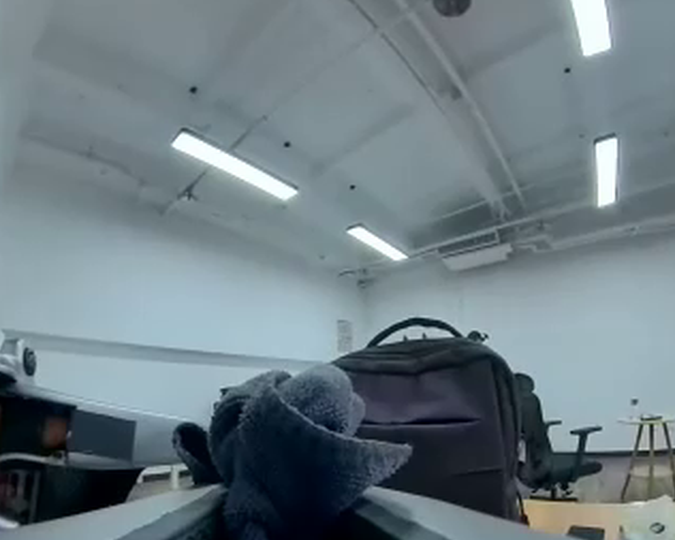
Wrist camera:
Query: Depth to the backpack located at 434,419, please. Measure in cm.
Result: 38.7 centimetres or so.
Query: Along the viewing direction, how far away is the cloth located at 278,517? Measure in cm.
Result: Depth: 7.3 centimetres.
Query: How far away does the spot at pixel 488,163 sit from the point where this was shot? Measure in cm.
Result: 380.3 centimetres from the camera.
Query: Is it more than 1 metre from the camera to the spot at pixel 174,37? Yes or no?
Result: yes
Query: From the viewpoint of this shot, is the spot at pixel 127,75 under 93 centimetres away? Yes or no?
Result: no
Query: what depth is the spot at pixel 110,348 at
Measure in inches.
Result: Estimated at 104.7 inches.
